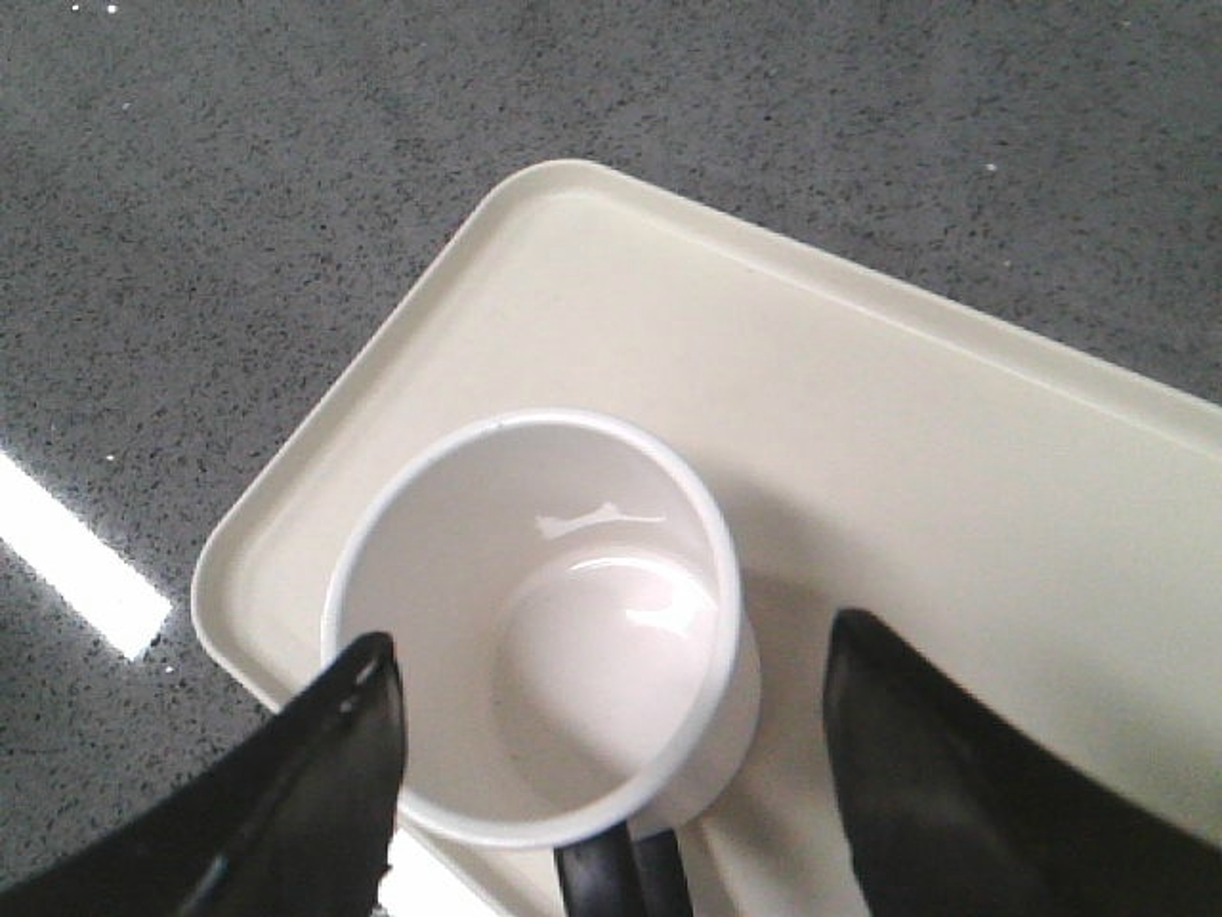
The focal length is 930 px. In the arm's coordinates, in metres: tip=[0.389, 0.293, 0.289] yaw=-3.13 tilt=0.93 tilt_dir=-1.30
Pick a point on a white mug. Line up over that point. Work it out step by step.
White mug: pixel (545, 564)
Spot straight below the gripper: (814, 839)
Error right in the picture ≈ -0.062 m
Error up in the picture ≈ 0.073 m
Picture right, in the arm's axes = (cos(yaw), sin(yaw)) = (cos(-3.13), sin(-3.13)) = (-1.000, -0.012)
Picture up, in the arm's axes = (-sin(yaw), cos(yaw)) = (0.012, -1.000)
Move = error right × picture right + error up × picture up = -0.062 × (-1.000, -0.012) + 0.073 × (0.012, -1.000) = (0.063, -0.072) m
Target = tip + move = (0.389, 0.293) + (0.063, -0.072) = (0.452, 0.221) m
Distance to move = √(0.063² + (-0.072)²) = 0.096 m
Already lined up (within 0.02 m)? 0.096 ≥ 0.02, so no
